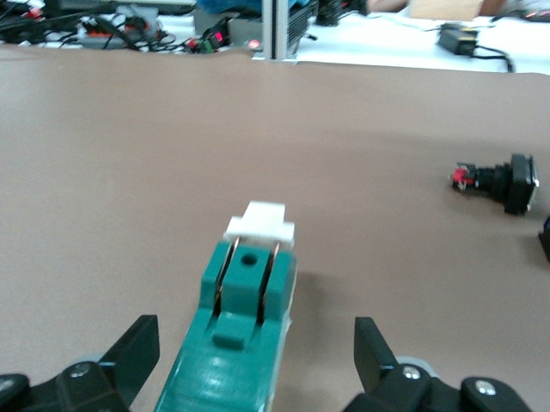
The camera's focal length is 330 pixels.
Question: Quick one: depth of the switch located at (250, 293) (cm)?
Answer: 15.8 centimeters

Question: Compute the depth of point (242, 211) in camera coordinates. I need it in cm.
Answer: 27.6 centimeters

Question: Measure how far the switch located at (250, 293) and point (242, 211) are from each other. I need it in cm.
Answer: 12.5 centimeters

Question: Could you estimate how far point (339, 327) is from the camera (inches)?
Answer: 7.7 inches

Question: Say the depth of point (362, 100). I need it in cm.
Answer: 47.0 centimeters

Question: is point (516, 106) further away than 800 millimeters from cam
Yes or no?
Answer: no

